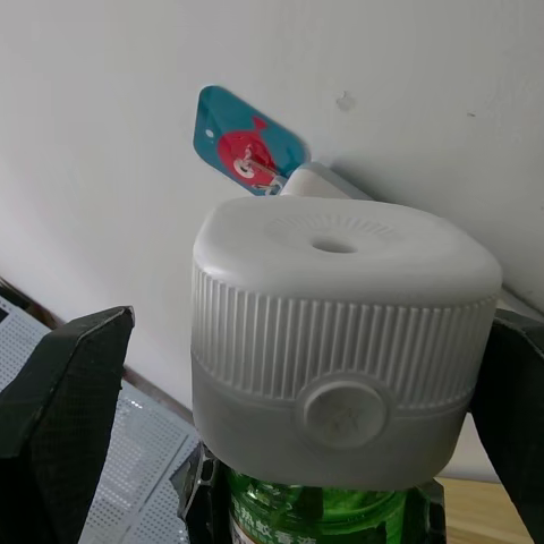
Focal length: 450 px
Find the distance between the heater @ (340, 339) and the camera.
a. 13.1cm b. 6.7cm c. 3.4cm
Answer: b
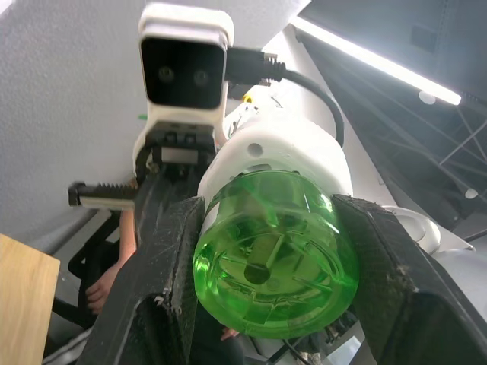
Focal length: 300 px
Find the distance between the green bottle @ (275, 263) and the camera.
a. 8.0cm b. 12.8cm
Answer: a
